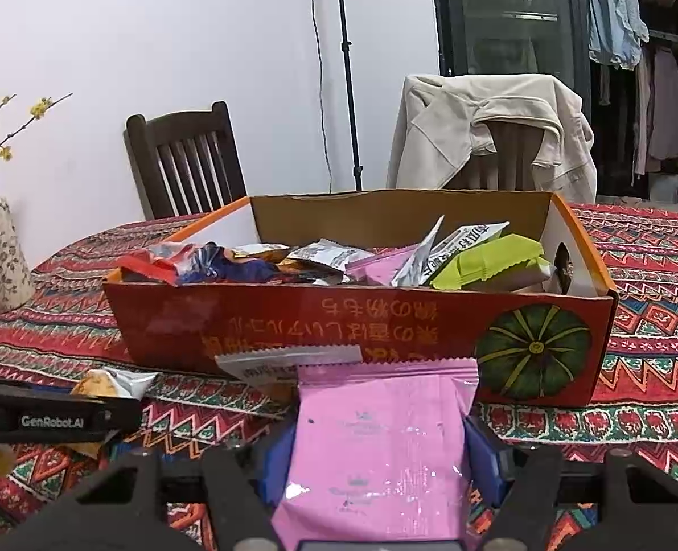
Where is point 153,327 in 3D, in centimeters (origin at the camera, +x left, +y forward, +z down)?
(12.9, 27.2, 3.2)

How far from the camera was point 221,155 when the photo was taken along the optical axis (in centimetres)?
117.6

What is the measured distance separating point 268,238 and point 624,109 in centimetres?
309.6

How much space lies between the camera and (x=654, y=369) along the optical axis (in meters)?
0.21

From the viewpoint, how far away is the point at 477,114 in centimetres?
103.3

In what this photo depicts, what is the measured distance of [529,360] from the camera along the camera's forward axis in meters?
0.19

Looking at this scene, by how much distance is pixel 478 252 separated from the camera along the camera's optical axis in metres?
0.20

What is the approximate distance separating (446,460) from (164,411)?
0.20 metres

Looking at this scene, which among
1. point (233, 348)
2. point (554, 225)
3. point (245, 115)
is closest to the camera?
point (233, 348)

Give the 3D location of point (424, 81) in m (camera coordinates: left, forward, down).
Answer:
(-0.219, 1.059, -0.538)

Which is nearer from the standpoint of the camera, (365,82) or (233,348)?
(233,348)

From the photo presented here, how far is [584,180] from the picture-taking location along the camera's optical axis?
0.98 m

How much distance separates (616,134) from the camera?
2511 millimetres

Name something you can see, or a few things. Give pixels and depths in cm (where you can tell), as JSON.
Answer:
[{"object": "white packet", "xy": [291, 361]}, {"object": "pink snack packet", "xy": [382, 449], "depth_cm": 11.8}, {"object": "orange packet", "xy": [109, 381], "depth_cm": 23.1}]

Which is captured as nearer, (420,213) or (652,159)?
(420,213)

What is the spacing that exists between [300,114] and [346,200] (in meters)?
1.32

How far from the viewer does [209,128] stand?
1.12 metres

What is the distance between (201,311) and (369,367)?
0.443 ft
